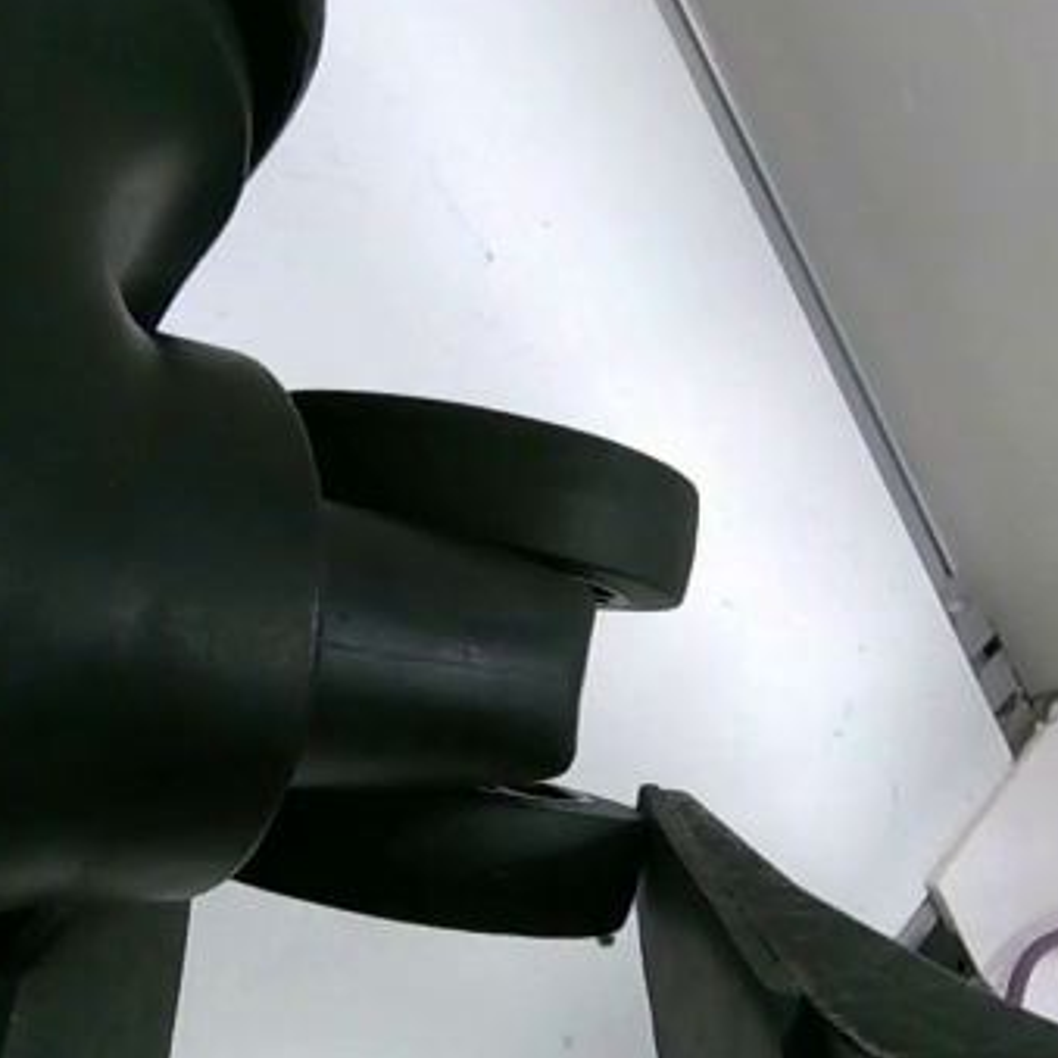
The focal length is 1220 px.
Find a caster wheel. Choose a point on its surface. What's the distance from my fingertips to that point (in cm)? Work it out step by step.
Where the fingertips would meet: at (421, 802), depth ≈ 14.9 cm
Caster wheel: at (504, 507), depth ≈ 12.5 cm
Forward = object depth - fingertip depth = 12.5 - 14.9 = -2.4 cm
Right of the fingertips ≈ 0.9 cm
Down from the fingertips ≈ -3.3 cm
Total distance = sqrt(forward^2 + right^2 + down^2) = sqrt((-2.4)^2 + 0.9^2 + (-3.3)^2) = 4.2 cm
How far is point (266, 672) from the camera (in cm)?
9.6
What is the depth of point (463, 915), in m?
0.13
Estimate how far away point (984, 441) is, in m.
0.63
